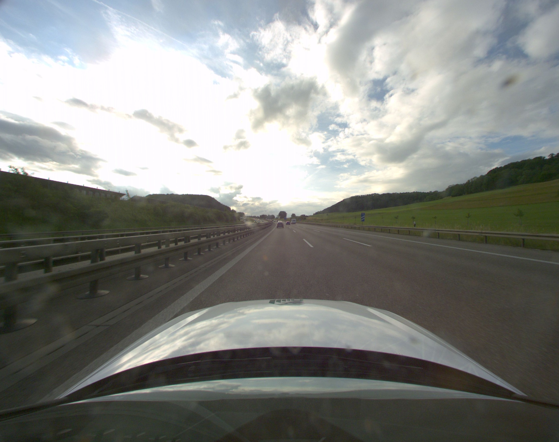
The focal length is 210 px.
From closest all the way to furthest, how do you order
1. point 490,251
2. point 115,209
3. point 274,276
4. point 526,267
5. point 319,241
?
point 274,276 < point 526,267 < point 490,251 < point 319,241 < point 115,209

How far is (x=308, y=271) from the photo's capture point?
6572mm

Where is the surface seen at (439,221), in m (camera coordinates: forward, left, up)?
(64.60, -48.15, -0.51)

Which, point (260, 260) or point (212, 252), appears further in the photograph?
point (212, 252)

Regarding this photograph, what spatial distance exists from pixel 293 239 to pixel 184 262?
11964mm

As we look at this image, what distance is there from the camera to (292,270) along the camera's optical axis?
6.65 metres

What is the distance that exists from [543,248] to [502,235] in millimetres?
1755

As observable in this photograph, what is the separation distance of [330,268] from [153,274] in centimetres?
551

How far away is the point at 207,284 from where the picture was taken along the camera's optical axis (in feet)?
17.5

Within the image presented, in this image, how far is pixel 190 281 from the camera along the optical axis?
5597 millimetres

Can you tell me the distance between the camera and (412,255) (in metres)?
9.12

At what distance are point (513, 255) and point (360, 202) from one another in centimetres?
2874

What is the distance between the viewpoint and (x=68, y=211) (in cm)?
2652

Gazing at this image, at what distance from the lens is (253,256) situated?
968cm

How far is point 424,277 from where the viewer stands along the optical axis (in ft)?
18.7

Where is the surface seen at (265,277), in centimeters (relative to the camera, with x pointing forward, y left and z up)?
(596, 52, -161)

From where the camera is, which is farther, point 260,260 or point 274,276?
point 260,260

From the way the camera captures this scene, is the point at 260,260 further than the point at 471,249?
No

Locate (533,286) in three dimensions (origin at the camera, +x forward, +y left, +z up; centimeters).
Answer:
(477, -570, -149)

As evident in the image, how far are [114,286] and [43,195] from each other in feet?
112

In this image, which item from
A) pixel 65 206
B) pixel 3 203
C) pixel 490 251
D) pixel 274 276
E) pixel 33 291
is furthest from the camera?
pixel 65 206

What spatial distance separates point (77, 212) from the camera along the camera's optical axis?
27.7 meters

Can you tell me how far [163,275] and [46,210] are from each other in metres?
29.6
